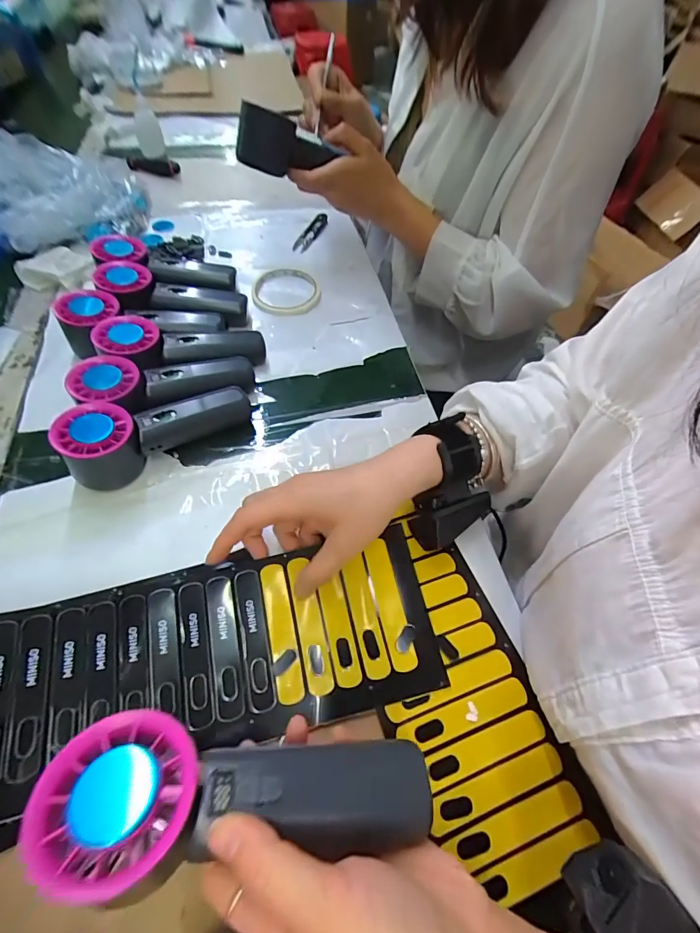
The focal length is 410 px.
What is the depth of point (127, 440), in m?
0.34
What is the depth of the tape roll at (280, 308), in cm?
51.8
